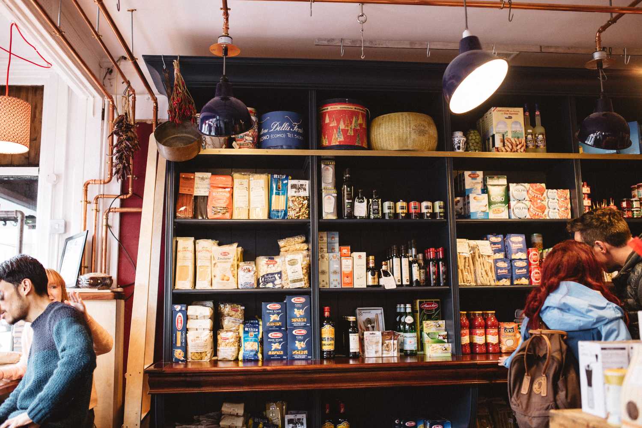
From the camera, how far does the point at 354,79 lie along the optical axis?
3.35 meters

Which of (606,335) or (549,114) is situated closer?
(606,335)

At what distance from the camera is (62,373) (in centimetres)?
202

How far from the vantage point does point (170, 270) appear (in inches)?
125

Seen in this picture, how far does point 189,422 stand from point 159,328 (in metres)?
0.77

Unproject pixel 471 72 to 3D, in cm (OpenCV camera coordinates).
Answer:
(64, -60, 209)

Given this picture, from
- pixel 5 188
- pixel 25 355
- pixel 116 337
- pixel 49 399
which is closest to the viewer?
pixel 49 399

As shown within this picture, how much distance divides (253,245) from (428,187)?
1.42 meters

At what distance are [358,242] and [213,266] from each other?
1101 mm

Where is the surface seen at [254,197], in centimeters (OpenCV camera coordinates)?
(-46, -12, 337)

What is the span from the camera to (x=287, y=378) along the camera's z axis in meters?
2.92

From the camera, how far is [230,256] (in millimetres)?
3324

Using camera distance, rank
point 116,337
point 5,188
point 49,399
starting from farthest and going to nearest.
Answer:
1. point 5,188
2. point 116,337
3. point 49,399

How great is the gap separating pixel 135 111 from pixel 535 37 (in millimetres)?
3031

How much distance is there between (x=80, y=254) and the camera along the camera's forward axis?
10.9 ft

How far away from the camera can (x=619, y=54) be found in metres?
3.62

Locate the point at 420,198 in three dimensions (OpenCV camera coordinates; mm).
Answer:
(779, -119, 3818)

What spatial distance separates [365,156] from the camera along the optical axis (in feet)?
11.0

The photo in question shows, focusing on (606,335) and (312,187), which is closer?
(606,335)

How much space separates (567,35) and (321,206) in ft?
7.05

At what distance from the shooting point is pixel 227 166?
12.0 feet

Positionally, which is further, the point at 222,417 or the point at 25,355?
the point at 222,417

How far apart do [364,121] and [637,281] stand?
6.25 feet
